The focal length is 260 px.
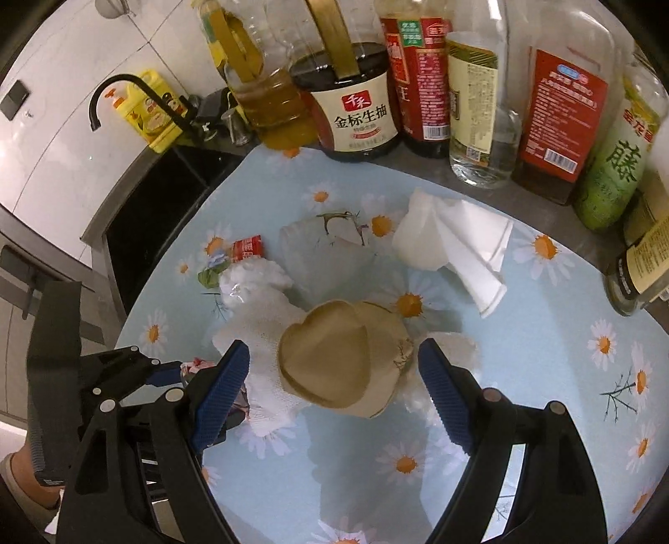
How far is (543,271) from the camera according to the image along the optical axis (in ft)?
0.507

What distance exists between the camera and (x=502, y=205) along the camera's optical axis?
0.618 ft

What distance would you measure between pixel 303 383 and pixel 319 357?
1.6 centimetres

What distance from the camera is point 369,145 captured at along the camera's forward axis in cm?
23.5

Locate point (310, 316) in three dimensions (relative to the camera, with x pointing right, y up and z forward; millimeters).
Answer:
(-10, -18, 120)

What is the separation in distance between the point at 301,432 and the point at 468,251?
16.8cm

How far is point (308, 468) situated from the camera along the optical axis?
152mm

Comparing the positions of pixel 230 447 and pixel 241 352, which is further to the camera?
pixel 230 447

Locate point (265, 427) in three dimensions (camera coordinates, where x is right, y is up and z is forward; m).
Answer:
(-0.045, -0.102, 0.150)

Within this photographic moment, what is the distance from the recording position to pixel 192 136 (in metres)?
0.485

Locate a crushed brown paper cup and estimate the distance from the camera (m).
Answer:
[335,364], 0.110 m

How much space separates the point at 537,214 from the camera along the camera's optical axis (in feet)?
0.568

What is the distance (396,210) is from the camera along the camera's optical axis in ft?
0.722

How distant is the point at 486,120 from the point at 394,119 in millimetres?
112

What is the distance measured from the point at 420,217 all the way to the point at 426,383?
96mm

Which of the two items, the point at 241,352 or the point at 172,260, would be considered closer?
the point at 241,352

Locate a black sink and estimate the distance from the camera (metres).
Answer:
[159,201], 0.572 metres

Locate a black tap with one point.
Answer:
(125, 77)

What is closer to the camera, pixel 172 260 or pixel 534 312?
pixel 534 312

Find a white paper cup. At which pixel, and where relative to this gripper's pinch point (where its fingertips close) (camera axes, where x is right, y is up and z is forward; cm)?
(452, 243), offset (6.8, 5.6, 0.6)

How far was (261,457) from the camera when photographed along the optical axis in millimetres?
164
